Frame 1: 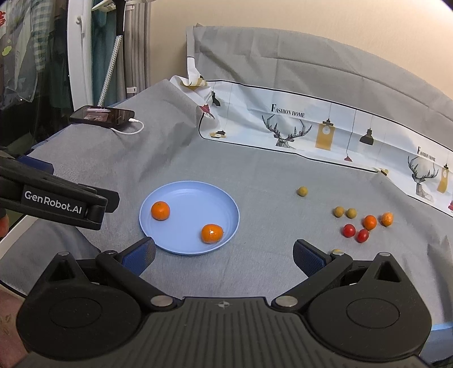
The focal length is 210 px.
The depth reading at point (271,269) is 0.360 m.
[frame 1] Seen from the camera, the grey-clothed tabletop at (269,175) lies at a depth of 0.590 m.
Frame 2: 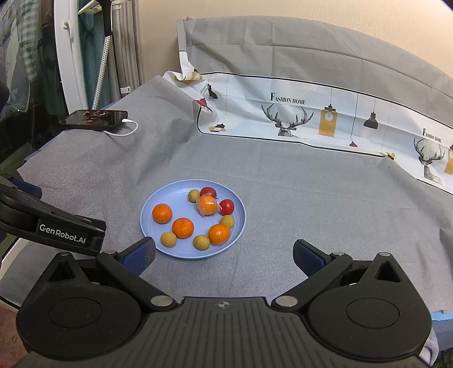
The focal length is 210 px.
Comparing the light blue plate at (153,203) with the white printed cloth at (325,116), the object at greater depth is the white printed cloth.
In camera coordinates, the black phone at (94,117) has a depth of 0.396 m.
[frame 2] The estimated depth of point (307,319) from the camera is 0.048 m.
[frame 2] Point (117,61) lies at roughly 0.739 m from the camera.
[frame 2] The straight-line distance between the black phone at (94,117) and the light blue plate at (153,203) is 0.245 m.
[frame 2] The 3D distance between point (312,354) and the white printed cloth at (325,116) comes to 0.778 m.
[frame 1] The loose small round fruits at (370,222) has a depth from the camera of 0.441 m.
